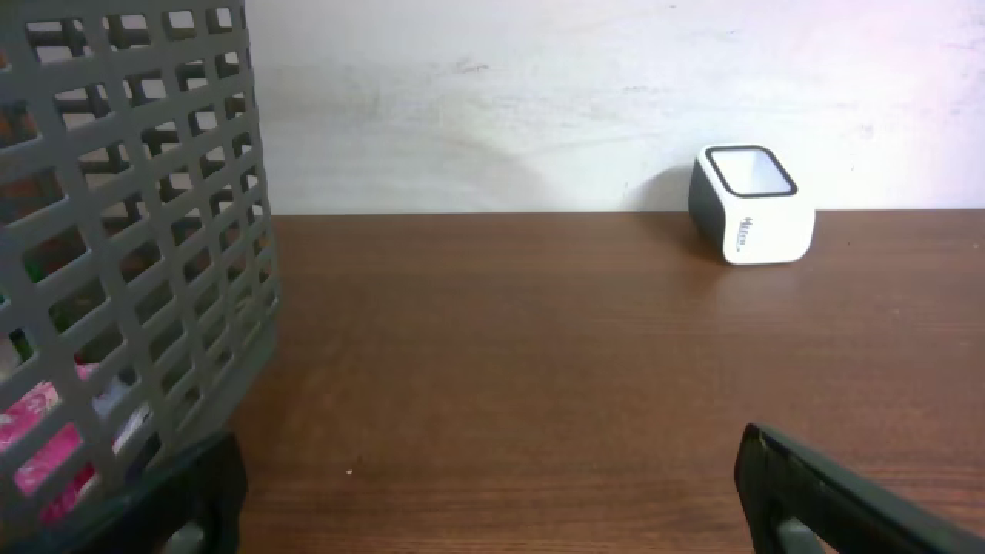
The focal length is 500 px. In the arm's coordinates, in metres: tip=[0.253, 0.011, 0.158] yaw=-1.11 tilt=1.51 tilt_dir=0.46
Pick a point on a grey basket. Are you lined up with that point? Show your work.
Grey basket: at (94, 194)
Spot straight below the gripper: below the picture
Error right in the picture ≈ -0.153 m
Error up in the picture ≈ 0.115 m
Picture right, in the arm's axes = (cos(yaw), sin(yaw)) = (cos(-1.11), sin(-1.11)) = (0.445, -0.896)
Picture up, in the arm's axes = (-sin(yaw), cos(yaw)) = (0.896, 0.445)
Move = error right * picture right + error up * picture up = -0.153 * (0.445, -0.896) + 0.115 * (0.896, 0.445) = (0.035, 0.188) m
Target = tip + move = (0.253, 0.011) + (0.035, 0.188) = (0.288, 0.199) m
Length of the move = sqrt(0.035^2 + 0.188^2) = 0.191 m
Lined up (within 0.02 m)? 0.191 >= 0.02, so no
